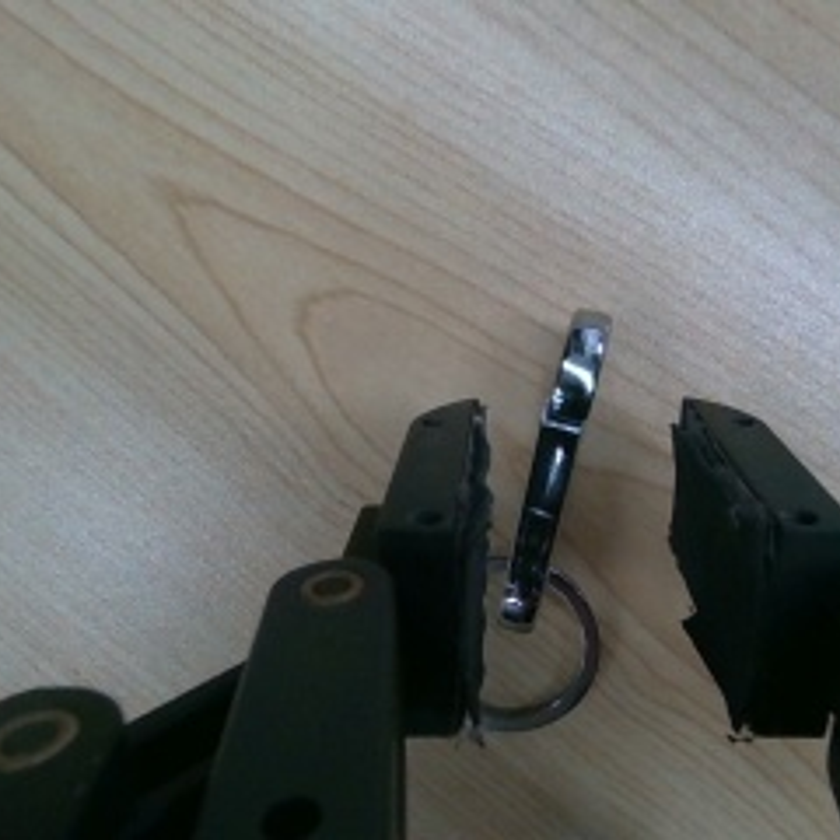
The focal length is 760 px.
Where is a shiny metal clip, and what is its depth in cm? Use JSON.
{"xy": [561, 460], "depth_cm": 10.7}
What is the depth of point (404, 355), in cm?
12.5
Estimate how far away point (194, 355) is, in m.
0.127
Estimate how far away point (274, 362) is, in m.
0.126
